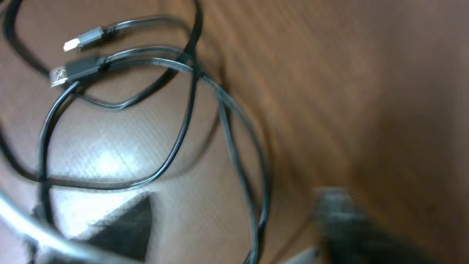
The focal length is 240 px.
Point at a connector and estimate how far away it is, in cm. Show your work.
Pixel: (90, 37)
Endpoints: (64, 50), (104, 32)
Size in the image = sqrt((104 - 64)**2 + (50 - 32)**2) = 44 px
Real size ~ 3.8 cm
Distance = focal length * real size / size in the image = 240 * 3.8 / 44 = 20.7 cm
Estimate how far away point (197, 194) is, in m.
0.182
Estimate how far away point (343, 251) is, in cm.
7.9
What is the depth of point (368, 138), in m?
0.186
